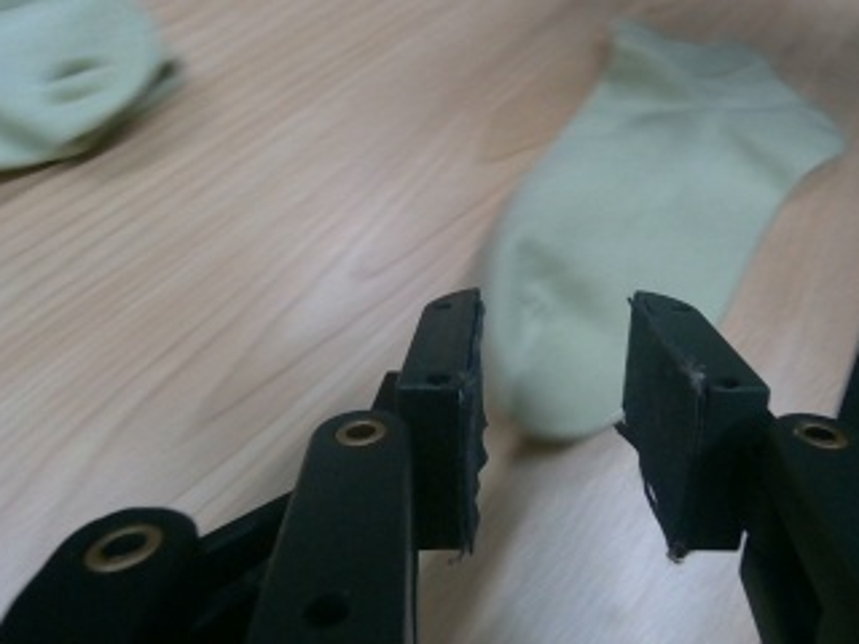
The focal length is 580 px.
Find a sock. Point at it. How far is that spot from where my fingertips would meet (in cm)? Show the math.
Where the fingertips would meet: pixel (551, 361), depth ≈ 11.4 cm
Sock: pixel (650, 194), depth ≈ 18.8 cm
Ahead = object depth − fingertip depth = 18.8 − 11.4 = 7.4 cm
Right of the fingertips ≈ 3.8 cm
Down from the fingertips ≈ -4.9 cm
Total distance = √(ahead² + right² + down²) = √(7.4² + 3.8² + (-4.9)²) = 9.7 cm
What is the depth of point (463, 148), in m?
0.185
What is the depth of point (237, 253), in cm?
14.8
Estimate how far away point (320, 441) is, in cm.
6.9
